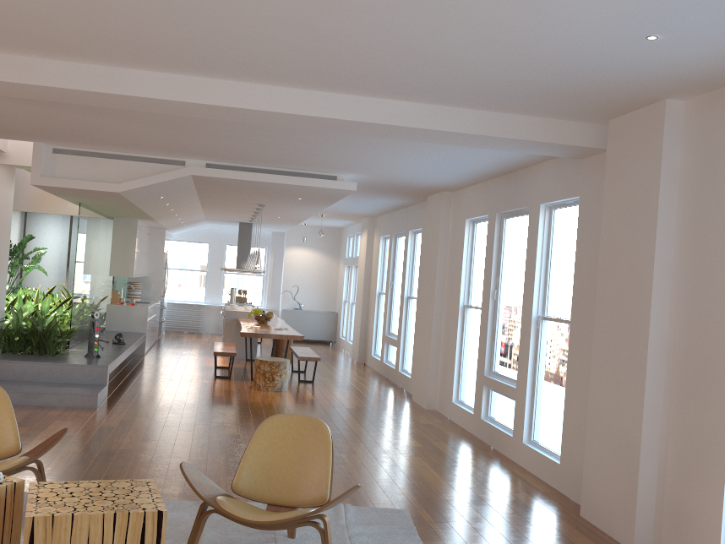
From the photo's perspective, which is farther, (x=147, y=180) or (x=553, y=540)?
(x=147, y=180)

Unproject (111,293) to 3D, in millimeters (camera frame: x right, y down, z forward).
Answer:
(-4356, 373, 12922)

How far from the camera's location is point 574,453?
5.72 metres

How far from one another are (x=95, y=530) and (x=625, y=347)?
3402mm

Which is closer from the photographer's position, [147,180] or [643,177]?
[643,177]

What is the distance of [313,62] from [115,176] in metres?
4.28

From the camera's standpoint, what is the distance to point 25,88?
16.0ft

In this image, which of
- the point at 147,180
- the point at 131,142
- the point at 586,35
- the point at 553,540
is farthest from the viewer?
the point at 147,180

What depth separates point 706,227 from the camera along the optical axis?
4.37 metres

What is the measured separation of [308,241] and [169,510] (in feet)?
43.2

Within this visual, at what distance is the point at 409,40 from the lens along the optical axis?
3891 millimetres

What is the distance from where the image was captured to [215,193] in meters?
9.73

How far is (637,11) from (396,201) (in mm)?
7590

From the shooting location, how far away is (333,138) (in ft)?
20.7

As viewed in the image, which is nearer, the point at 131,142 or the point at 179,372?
the point at 131,142

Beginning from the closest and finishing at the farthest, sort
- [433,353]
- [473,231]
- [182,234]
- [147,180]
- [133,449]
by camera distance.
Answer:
[133,449]
[147,180]
[473,231]
[433,353]
[182,234]

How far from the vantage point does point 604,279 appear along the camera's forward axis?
522 centimetres

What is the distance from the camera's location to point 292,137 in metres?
6.36

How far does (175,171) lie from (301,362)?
5928mm

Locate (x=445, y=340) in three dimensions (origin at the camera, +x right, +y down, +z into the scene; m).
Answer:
(1.01, 0.84, 9.11)

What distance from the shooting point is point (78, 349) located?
9.63m

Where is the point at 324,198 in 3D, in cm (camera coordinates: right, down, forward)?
(-48, -92, 937)

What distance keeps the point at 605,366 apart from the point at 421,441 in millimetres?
2700
